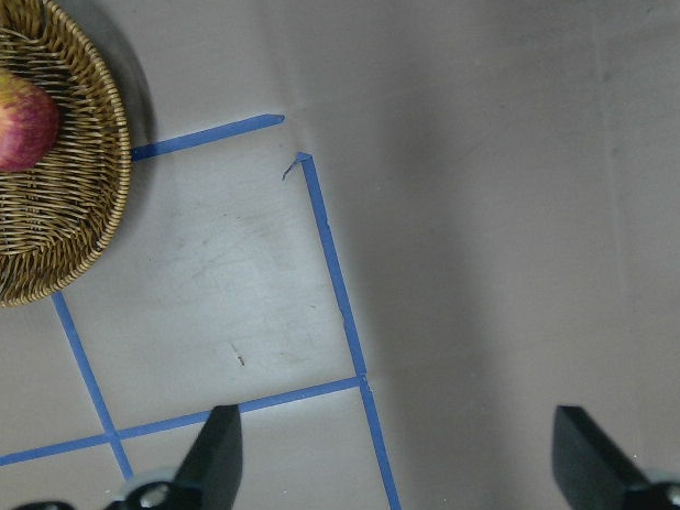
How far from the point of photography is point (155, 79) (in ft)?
1.280

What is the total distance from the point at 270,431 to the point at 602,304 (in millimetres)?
312

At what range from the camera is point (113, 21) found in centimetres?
38.1

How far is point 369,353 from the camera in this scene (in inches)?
17.44

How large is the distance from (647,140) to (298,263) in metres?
0.298

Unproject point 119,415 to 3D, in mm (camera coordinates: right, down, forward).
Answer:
(-197, 144, 457)

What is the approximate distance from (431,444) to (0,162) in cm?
41.7

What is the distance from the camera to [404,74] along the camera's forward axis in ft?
1.277

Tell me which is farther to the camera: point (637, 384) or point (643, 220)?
point (637, 384)

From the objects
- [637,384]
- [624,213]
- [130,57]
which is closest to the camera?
[130,57]

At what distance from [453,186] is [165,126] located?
0.233 m

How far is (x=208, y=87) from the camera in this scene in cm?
39.1

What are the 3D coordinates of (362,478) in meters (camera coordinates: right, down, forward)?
(0.021, 0.207, 0.473)

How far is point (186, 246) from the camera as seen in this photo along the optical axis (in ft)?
1.380

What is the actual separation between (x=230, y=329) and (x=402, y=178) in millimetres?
193

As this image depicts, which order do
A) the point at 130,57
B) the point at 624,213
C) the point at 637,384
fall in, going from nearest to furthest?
the point at 130,57
the point at 624,213
the point at 637,384

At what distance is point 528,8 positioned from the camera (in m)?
0.379

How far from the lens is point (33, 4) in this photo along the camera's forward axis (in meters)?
0.352

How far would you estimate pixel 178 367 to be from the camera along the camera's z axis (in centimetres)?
44.6

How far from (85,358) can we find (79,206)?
0.135 meters

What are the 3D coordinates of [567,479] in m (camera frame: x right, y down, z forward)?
(0.061, 0.060, 0.135)

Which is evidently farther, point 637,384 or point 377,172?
point 637,384
